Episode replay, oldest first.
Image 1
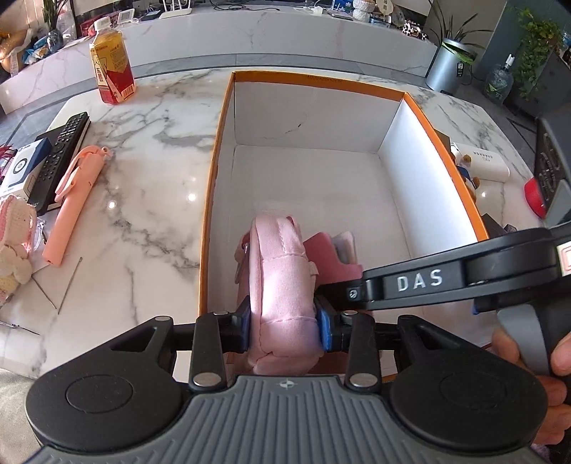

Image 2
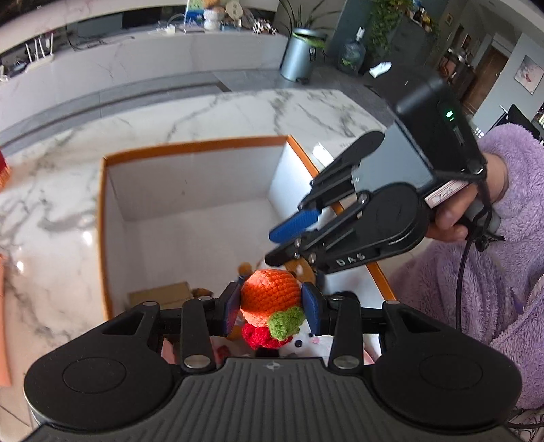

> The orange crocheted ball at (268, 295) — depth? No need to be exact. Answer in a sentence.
The orange crocheted ball at (268, 295) appears at a camera distance of 13 centimetres.
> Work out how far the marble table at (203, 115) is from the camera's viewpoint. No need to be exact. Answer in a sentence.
The marble table at (203, 115) appears at a camera distance of 47 centimetres.
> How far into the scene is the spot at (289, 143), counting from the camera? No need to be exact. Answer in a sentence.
The range from the camera to the spot at (289, 143) is 29 centimetres.
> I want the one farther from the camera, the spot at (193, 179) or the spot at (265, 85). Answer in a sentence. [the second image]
Looking at the spot at (193, 179) and the spot at (265, 85), the one further back is the spot at (265, 85).
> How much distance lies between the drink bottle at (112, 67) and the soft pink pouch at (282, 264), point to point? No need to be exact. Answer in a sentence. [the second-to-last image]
Between the drink bottle at (112, 67) and the soft pink pouch at (282, 264), the distance is 48 centimetres.
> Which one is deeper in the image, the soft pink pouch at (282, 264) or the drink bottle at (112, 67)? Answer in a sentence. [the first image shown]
When the drink bottle at (112, 67) and the soft pink pouch at (282, 264) are compared by camera distance, the farther is the drink bottle.
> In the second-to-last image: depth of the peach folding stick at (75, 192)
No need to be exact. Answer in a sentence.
The distance between the lens and the peach folding stick at (75, 192) is 26 centimetres.
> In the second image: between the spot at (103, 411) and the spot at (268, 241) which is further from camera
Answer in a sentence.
Ranking the spot at (103, 411) and the spot at (268, 241) by depth, the farther comes out as the spot at (268, 241).
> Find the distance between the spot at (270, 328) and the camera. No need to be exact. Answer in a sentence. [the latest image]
Relative to the camera, the spot at (270, 328) sits at a depth of 12 centimetres.
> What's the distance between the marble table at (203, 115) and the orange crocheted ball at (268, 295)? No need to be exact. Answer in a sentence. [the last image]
The marble table at (203, 115) and the orange crocheted ball at (268, 295) sit about 45 centimetres from each other.
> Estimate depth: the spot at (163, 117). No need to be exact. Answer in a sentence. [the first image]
The spot at (163, 117) sits 38 centimetres from the camera.
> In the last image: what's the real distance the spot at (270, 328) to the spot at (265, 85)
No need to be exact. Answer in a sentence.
The straight-line distance between the spot at (270, 328) and the spot at (265, 85) is 180 centimetres.
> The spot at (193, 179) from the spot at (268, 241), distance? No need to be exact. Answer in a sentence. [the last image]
The direct distance between the spot at (193, 179) and the spot at (268, 241) works out to 12 centimetres.
